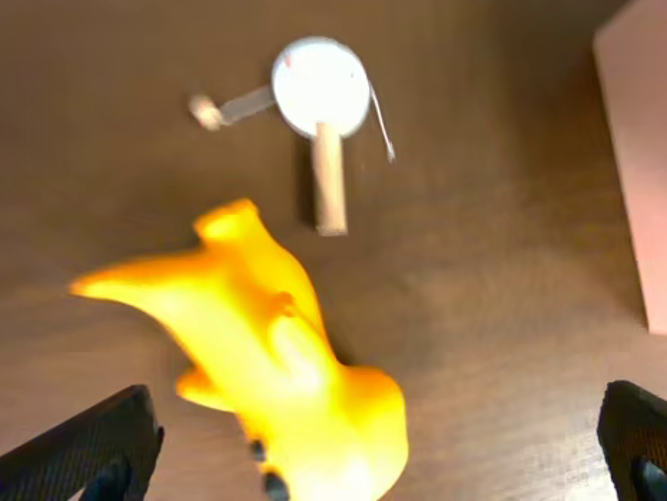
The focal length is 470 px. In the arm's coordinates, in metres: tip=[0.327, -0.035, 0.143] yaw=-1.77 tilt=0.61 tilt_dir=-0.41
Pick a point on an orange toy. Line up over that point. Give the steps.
Orange toy: at (228, 292)
Where the gripper would land: (338, 346)
Error right in the image ~ -0.047 m
Error up in the image ~ 0.026 m
Image right, in the arm's axes = (cos(yaw), sin(yaw)) = (cos(-1.77), sin(-1.77)) = (-0.198, -0.980)
Image up, in the arm's axes = (-sin(yaw), cos(yaw)) = (0.980, -0.198)
Move = error right * image right + error up * image up = -0.047 * (-0.198, -0.980) + 0.026 * (0.980, -0.198) = (0.035, 0.041) m
Target = tip + move = (0.327, -0.035) + (0.035, 0.041) = (0.362, 0.006) m
Distance to move = sqrt(0.035**2 + 0.041**2) = 0.054 m
Already lined up (within 0.02 m)? 0.054 >= 0.02, so no
